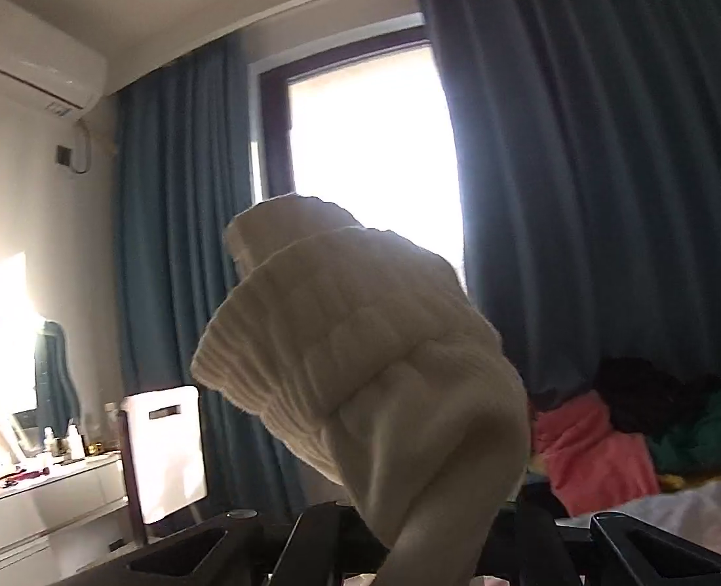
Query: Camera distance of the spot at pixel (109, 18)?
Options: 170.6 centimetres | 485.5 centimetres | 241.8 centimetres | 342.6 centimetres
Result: 170.6 centimetres
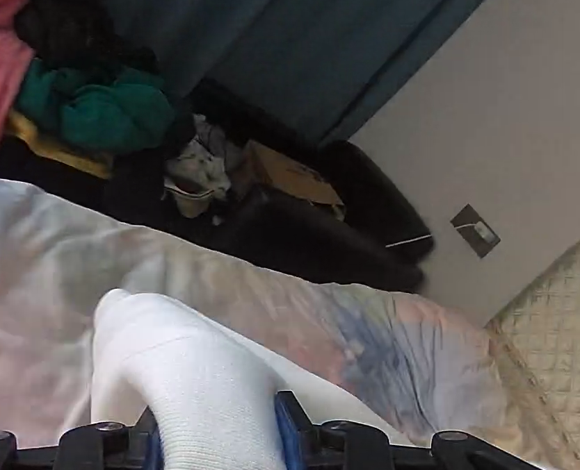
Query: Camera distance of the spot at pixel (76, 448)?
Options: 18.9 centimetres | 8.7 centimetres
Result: 8.7 centimetres
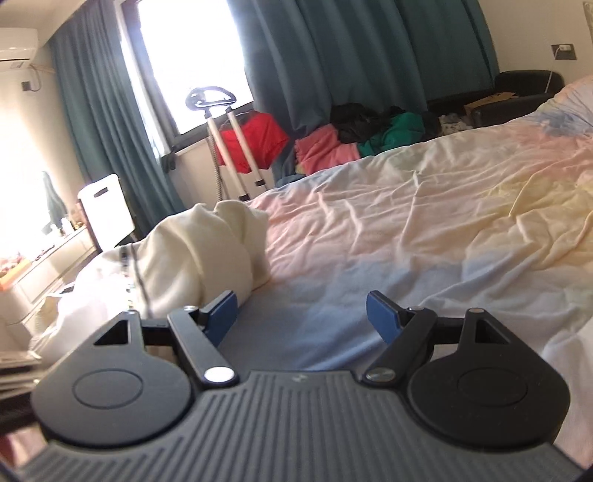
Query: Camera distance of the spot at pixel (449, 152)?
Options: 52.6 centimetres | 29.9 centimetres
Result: 52.6 centimetres
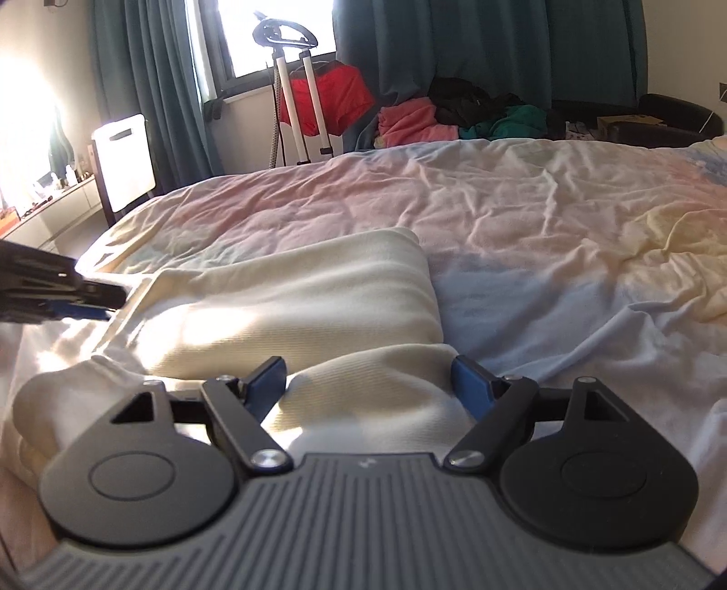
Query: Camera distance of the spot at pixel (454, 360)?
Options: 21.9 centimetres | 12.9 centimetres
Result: 12.9 centimetres
